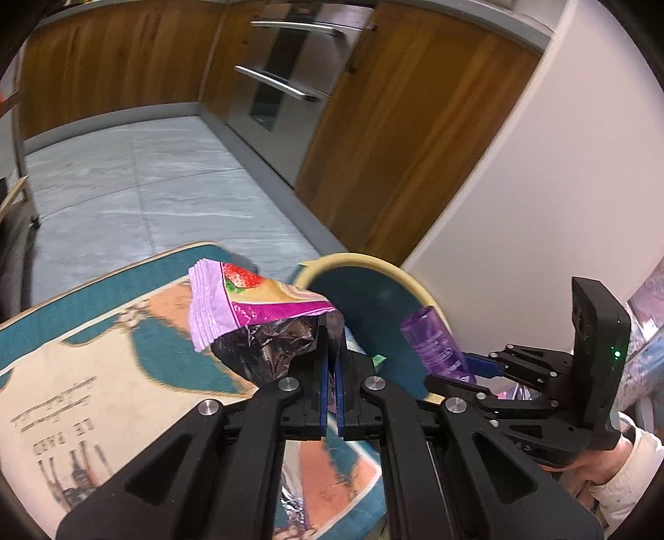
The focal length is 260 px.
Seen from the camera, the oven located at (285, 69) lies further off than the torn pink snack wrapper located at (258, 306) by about 0.529 m.
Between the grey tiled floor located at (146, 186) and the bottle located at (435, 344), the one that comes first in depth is the bottle.
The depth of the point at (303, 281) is 0.325 m.
